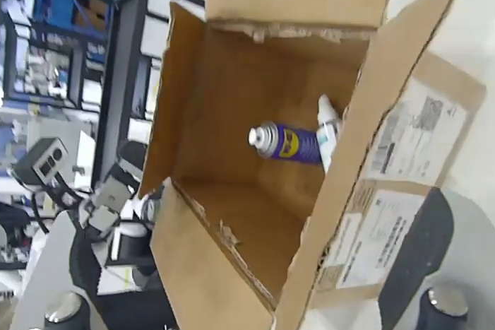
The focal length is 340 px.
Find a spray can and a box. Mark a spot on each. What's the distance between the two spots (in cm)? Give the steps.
Spray can: at (273, 138), depth ≈ 41.2 cm
Box: at (254, 239), depth ≈ 39.6 cm
Offset across the image ≈ 12.0 cm
Depth offset = 41.2 − 39.6 = 1.6 cm
Straight-line distance = √(offset across the image² + depth offset²) = √(12.0² + 1.6²) = 12.1 cm
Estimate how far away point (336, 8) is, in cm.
24.2
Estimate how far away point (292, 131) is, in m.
0.43
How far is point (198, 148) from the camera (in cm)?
51.3
